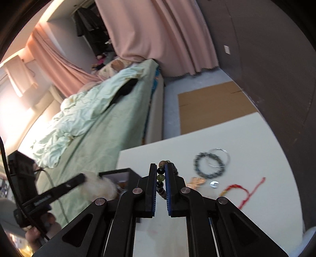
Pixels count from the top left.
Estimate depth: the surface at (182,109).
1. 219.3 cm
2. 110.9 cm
2.
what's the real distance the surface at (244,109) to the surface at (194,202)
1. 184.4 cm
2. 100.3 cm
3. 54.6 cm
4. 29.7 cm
2.
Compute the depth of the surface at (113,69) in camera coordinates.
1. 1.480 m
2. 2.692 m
1.
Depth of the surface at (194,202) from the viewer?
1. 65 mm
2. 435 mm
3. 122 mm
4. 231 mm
1.
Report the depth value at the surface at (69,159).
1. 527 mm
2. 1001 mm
1.
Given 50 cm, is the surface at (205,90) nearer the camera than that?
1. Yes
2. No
2.
